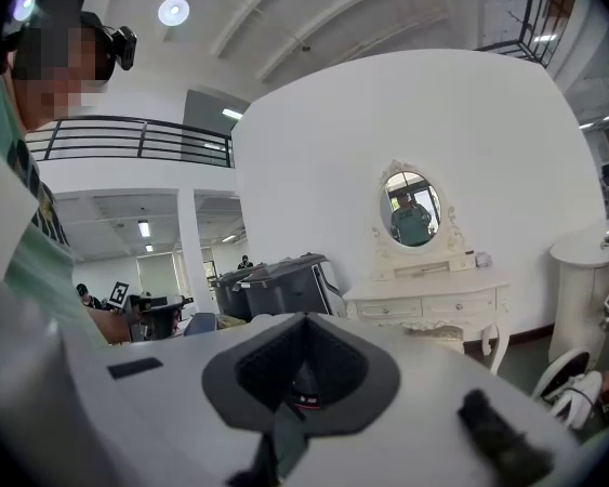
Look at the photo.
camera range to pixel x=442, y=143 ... 2.7 ft
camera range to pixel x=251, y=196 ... 7.8 ft
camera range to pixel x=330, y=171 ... 4.8 ft
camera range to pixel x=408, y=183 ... 3.5 ft
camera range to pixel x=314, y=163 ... 5.1 ft
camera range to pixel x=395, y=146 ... 3.4 ft
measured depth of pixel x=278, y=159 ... 6.2 ft
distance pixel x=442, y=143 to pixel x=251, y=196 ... 7.8 ft
